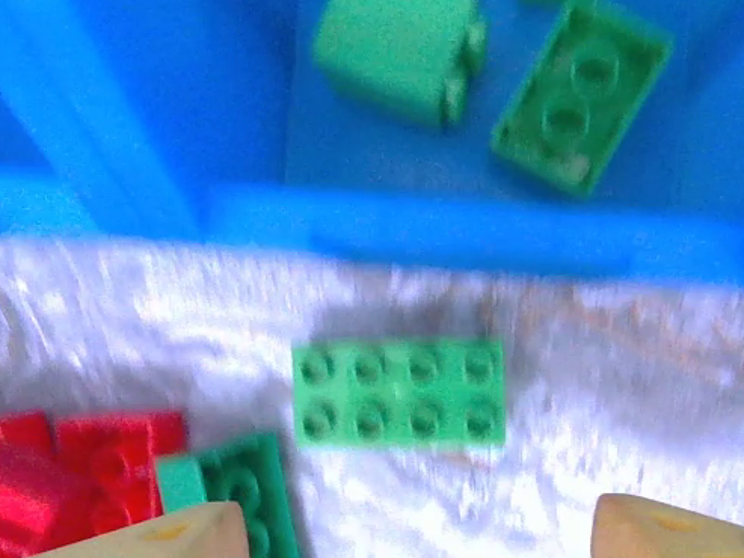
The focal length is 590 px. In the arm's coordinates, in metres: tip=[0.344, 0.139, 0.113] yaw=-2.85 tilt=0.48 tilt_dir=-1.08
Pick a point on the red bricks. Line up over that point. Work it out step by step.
Red bricks: at (49, 469)
Where the gripper would land: (446, 433)
Offset right in the picture ≈ -0.115 m
Offset up in the picture ≈ -0.008 m
Picture right, in the arm's axes = (cos(yaw), sin(yaw)) = (cos(-2.85), sin(-2.85)) = (-0.958, -0.287)
Picture up, in the arm's axes = (-sin(yaw), cos(yaw)) = (0.287, -0.958)
Move = offset right × picture right + offset up × picture up = -0.115 × (-0.958, -0.287) + (-0.008) × (0.287, -0.958) = (0.108, 0.041) m
Goal = tip + move = (0.344, 0.139) + (0.108, 0.041) = (0.452, 0.180) m
Length of the move = √(0.108² + 0.041²) = 0.116 m
Lined up already (within 0.02 m)? 0.116 ≥ 0.02, so no
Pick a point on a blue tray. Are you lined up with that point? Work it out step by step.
Blue tray: at (458, 228)
Where the gripper would land: (446, 433)
Offset right in the picture ≈ 0.005 m
Offset up in the picture ≈ 0.055 m
Picture right, in the arm's axes = (cos(yaw), sin(yaw)) = (cos(-2.85), sin(-2.85)) = (-0.958, -0.287)
Picture up, in the arm's axes = (-sin(yaw), cos(yaw)) = (0.287, -0.958)
Move = offset right × picture right + offset up × picture up = 0.005 × (-0.958, -0.287) + 0.055 × (0.287, -0.958) = (0.011, -0.054) m
Goal = tip + move = (0.344, 0.139) + (0.011, -0.054) = (0.355, 0.085) m
Length of the move = √(0.011² + (-0.054)²) = 0.055 m
Lined up (within 0.02 m)? 0.055 ≥ 0.02, so no
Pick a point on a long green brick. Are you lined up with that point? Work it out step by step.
Long green brick: at (400, 391)
Where the gripper would land: (446, 433)
Offset right in the picture ≈ -0.014 m
Offset up in the picture ≈ 0.013 m
Picture right, in the arm's axes = (cos(yaw), sin(yaw)) = (cos(-2.85), sin(-2.85)) = (-0.958, -0.287)
Picture up, in the arm's axes = (-sin(yaw), cos(yaw)) = (0.287, -0.958)
Move = offset right × picture right + offset up × picture up = -0.014 × (-0.958, -0.287) + 0.013 × (0.287, -0.958) = (0.017, -0.008) m
Goal = tip + move = (0.344, 0.139) + (0.017, -0.008) = (0.361, 0.131) m
Length of the move = √(0.017² + (-0.008)²) = 0.019 m
Lined up (within 0.02 m)? 0.019 < 0.02, so yes
